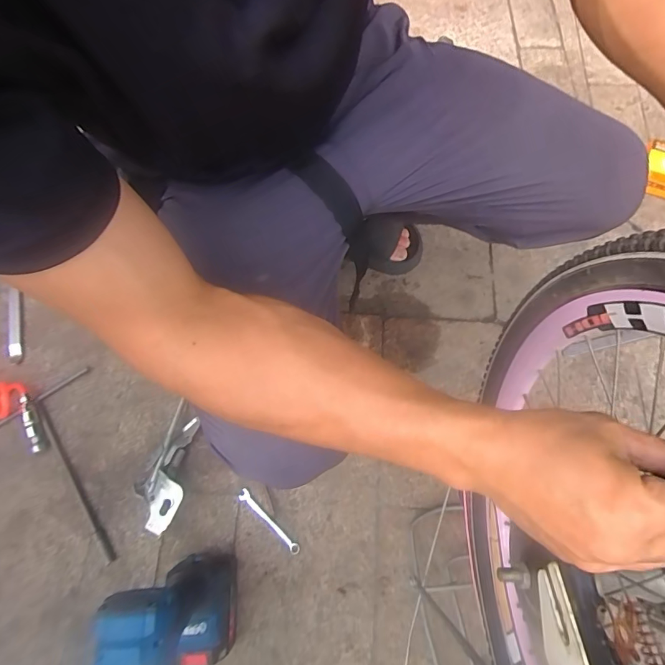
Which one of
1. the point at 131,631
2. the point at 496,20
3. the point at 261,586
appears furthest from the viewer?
the point at 496,20

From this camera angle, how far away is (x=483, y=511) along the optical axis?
19.66 inches

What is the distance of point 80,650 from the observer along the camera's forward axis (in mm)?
507

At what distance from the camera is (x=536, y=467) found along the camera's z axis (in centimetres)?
21.7

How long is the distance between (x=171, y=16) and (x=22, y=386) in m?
0.62

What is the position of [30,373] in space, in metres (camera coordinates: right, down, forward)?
(-0.462, 0.063, 0.642)

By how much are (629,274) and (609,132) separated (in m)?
0.20

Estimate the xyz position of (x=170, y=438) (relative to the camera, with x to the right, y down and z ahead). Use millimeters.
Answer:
(-229, 151, 596)

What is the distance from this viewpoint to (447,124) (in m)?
0.40

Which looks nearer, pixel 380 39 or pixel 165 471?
pixel 380 39

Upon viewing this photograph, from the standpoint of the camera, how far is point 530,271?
718 millimetres

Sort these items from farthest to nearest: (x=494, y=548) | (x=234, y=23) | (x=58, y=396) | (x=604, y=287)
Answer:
(x=58, y=396) > (x=494, y=548) > (x=604, y=287) > (x=234, y=23)

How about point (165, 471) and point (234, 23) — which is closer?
point (234, 23)

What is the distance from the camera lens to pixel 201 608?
1.494ft

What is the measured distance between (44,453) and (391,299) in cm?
56.7

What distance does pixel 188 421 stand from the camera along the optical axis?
2.040 feet

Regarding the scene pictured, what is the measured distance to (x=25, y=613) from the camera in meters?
0.53

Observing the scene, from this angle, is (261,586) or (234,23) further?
(261,586)

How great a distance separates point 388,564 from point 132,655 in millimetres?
336

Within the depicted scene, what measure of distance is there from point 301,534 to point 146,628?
0.27 metres

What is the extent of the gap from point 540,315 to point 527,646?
0.33 m

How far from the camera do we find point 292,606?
1.786ft

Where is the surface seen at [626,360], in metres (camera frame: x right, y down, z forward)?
(0.462, 0.044, 0.661)
